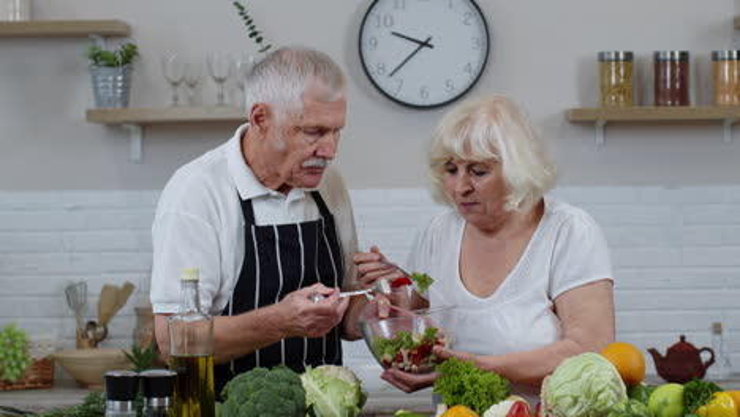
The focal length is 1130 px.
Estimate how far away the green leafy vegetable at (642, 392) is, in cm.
198.3
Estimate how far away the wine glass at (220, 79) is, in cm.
455.1
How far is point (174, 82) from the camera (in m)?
4.57
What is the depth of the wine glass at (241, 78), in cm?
456.6
